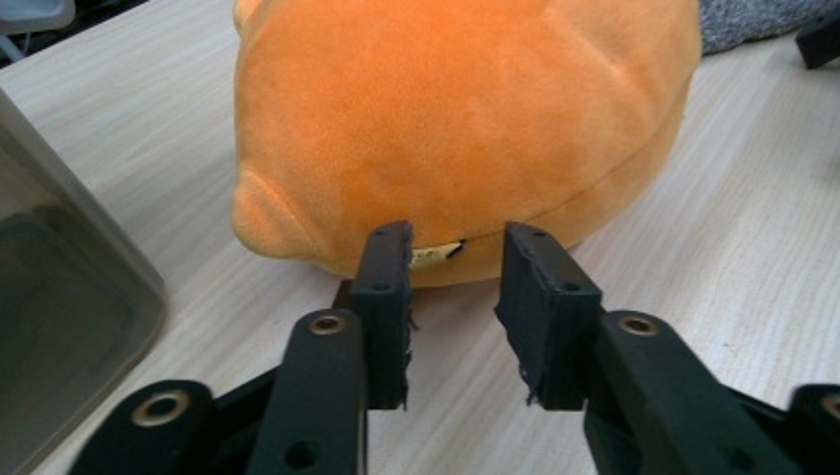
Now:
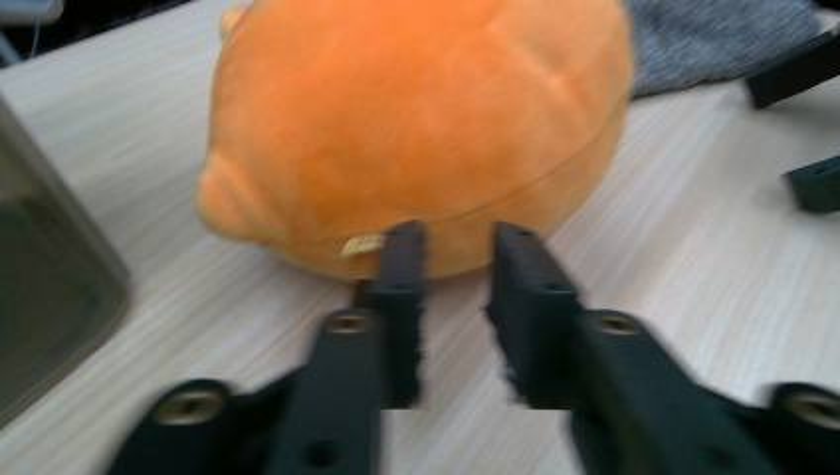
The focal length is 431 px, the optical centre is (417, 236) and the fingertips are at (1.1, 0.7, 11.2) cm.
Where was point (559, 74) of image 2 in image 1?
[623, 61]
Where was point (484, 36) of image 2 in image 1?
[540, 24]
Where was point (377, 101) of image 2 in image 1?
[426, 106]
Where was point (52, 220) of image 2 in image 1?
[76, 229]
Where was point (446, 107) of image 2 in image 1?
[501, 109]
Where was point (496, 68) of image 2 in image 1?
[554, 60]
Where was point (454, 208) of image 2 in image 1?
[512, 217]
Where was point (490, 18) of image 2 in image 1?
[545, 2]
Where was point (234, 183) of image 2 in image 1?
[272, 199]
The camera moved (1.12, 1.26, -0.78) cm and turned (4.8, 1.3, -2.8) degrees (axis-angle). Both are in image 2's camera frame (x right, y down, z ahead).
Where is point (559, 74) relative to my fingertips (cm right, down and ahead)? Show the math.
In image 1: (623, 61)
Lens distortion: small
Corrected for the turn = (623, 61) rotated by (-4.8, -1.3, 2.8) degrees = (613, 113)
Parallax in x = 613 - 559 = 54 px
Pixels from centre = 613 - 417 = 196 px
Depth = (focal length * move right - pixels from centre * move ahead) / parallax = (431 * 1.12 - 196 * (-0.78)) / 54 = (482.72 - (-152.88)) / 54 = 635.6 / 54 = 11.8 cm
Right of the camera = (x - centre x) * depth / focal length = (559 - 417) * 11.8 / 431 = 3.9 cm
Down from the camera = (y - centre y) * depth / focal length = (74 - 236) * 11.8 / 431 = -4.4 cm
From the fingertips = (right, down, depth) - fingertips = (3.9, -4.4, 11.8) - (1.1, 0.7, 11.2) = (2.8, -5.1, 0.6) cm
Would closing now pinch that exact spot? no
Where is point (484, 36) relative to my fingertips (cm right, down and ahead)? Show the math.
In image 1: (540, 24)
Lens distortion: small
Corrected for the turn = (540, 24) rotated by (-4.8, -1.3, 2.8) degrees = (534, 74)
Parallax in x = 534 - 484 = 50 px
Pixels from centre = 534 - 417 = 117 px
Depth = (focal length * move right - pixels from centre * move ahead) / parallax = (431 * 1.12 - 117 * (-0.78)) / 50 = (482.72 - (-91.26)) / 50 = 573.98 / 50 = 11.5 cm
Right of the camera = (x - centre x) * depth / focal length = (484 - 417) * 11.5 / 431 = 1.8 cm
Down from the camera = (y - centre y) * depth / focal length = (36 - 236) * 11.5 / 431 = -5.3 cm
From the fingertips = (right, down, depth) - fingertips = (1.8, -5.3, 11.5) - (1.1, 0.7, 11.2) = (0.7, -6.0, 0.3) cm
Would closing now pinch that exact spot? no
